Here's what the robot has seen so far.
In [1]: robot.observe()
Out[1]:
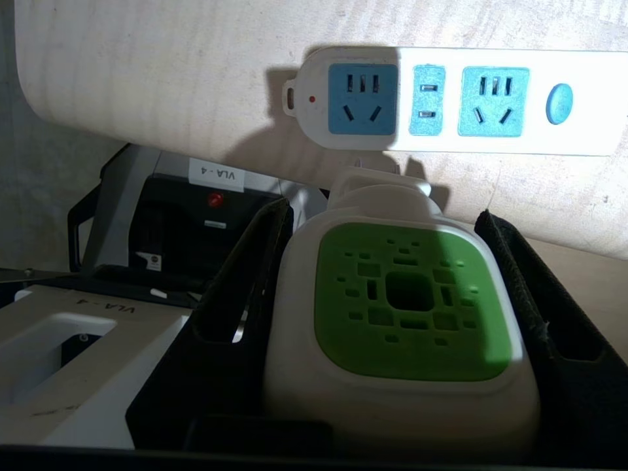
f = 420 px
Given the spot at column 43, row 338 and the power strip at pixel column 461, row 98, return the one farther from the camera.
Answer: the spot at column 43, row 338
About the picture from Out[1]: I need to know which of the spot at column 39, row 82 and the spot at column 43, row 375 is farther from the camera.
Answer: the spot at column 43, row 375
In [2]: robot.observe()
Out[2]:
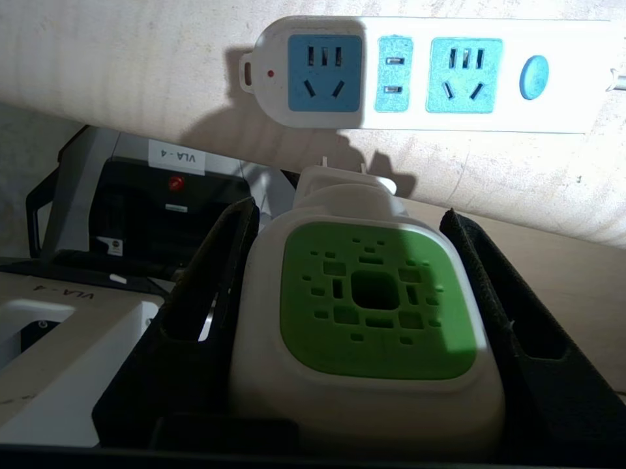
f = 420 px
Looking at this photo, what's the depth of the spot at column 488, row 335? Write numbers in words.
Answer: nine centimetres
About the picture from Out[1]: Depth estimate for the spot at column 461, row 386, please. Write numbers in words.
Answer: seven centimetres
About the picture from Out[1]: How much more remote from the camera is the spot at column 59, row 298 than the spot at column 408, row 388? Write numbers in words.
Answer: thirty-eight centimetres
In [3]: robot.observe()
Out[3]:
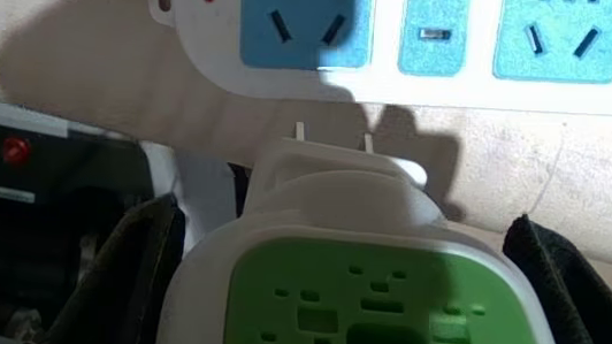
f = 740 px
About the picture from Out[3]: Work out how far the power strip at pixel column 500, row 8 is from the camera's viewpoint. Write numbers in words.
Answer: nineteen centimetres
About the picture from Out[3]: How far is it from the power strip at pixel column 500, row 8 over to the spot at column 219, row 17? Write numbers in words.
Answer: seven centimetres
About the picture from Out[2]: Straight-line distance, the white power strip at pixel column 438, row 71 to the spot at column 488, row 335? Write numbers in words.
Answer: fourteen centimetres
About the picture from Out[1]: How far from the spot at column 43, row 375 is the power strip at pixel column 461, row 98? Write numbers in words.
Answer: forty-three centimetres
